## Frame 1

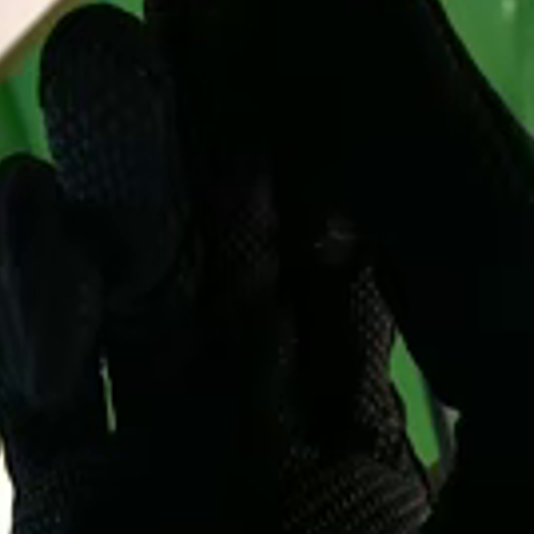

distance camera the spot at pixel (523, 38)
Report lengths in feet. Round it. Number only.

4

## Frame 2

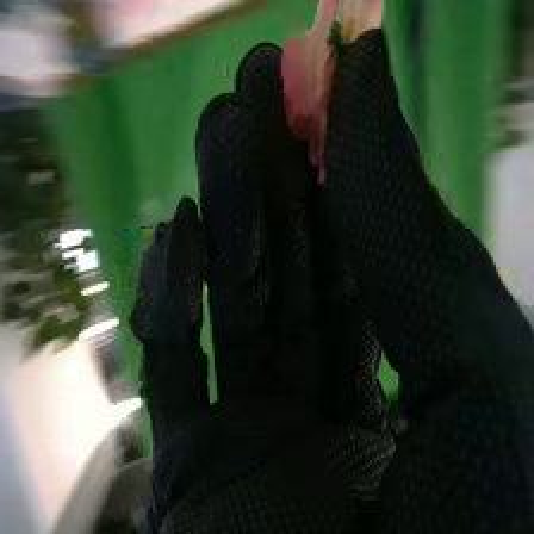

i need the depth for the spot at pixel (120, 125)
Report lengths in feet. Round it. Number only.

4

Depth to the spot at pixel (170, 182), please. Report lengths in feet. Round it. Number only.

4

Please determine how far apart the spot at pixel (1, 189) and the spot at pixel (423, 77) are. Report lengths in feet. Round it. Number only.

10

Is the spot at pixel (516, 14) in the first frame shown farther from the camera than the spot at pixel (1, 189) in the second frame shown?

nope

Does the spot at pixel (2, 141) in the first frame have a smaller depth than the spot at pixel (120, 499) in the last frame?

yep

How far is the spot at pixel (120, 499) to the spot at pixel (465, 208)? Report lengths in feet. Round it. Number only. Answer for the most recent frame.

11

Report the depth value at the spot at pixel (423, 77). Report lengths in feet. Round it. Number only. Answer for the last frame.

4

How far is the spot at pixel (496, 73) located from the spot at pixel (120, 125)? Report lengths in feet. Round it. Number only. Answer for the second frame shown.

5

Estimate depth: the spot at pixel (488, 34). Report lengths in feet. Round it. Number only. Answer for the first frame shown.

4

